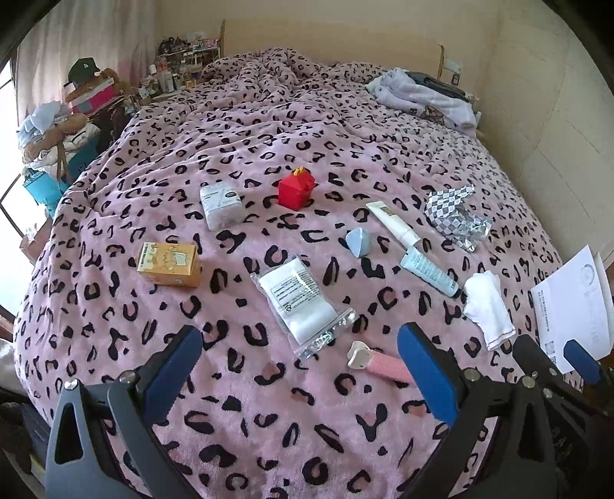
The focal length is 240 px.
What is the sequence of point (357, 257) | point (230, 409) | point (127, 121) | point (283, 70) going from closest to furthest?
point (230, 409) → point (357, 257) → point (283, 70) → point (127, 121)

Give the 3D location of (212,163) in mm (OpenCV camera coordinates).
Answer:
(-187, -198, 450)

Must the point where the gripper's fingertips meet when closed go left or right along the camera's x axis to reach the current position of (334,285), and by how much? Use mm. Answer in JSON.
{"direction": "right", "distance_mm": 45}

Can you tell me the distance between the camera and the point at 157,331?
0.264m

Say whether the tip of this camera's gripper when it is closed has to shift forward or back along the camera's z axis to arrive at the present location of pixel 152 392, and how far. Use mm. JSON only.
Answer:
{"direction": "back", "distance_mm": 70}

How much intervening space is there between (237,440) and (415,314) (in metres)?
0.271

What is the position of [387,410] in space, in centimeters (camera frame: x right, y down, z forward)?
(10.3, 18.1, 22.3)

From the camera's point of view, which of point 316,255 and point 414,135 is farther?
point 414,135

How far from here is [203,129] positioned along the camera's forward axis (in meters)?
0.578

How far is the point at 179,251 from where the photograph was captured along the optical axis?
0.923 feet

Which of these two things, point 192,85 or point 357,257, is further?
point 192,85

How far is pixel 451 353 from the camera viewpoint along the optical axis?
0.253m

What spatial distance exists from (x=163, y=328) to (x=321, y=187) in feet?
1.155

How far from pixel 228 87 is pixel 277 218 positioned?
0.820 meters

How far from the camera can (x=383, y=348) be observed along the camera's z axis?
0.885ft

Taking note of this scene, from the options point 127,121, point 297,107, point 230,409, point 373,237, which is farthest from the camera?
point 127,121

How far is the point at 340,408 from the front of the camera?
227mm

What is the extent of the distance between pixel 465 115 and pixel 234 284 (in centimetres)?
113.5

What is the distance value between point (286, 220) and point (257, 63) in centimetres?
105.4

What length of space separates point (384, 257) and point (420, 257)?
0.059 m

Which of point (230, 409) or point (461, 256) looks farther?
point (461, 256)

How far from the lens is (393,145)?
1.802 feet

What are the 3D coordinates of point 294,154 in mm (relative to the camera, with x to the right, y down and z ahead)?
(-13, -218, 470)

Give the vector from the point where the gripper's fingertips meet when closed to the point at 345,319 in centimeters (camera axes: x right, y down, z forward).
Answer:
(5.5, 4.2, 14.9)

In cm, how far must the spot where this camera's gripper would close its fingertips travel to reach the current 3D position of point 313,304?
14.1

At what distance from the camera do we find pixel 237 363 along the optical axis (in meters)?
0.254

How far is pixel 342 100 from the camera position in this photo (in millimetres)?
753
